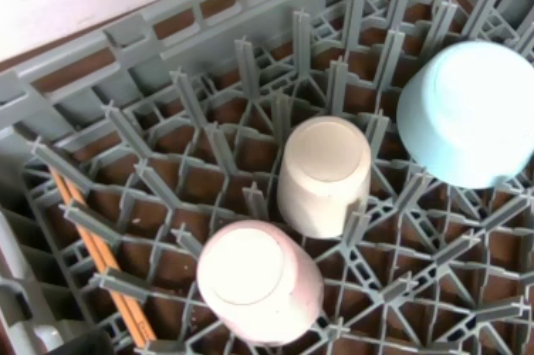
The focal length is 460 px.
In the real world, how wide is the white cup seen at column 259, row 274? Give it in mm. Roughly is fine.
Answer:
approx. 58 millimetres
For this image, determine the depth of the light-blue bowl seen at column 473, row 108. Give it in mm. Roughly is fine.
Answer:
approx. 334 millimetres
Estimate the distance between the camera and the white cup seen at column 259, row 274. Give it in mm. Roughly is fine.
Answer:
approx. 252 millimetres
Tell me if the light-blue bowl seen at column 473, row 108 would slide into a 300 millimetres opening without touching the sides. (Y/N)
Answer:
Y
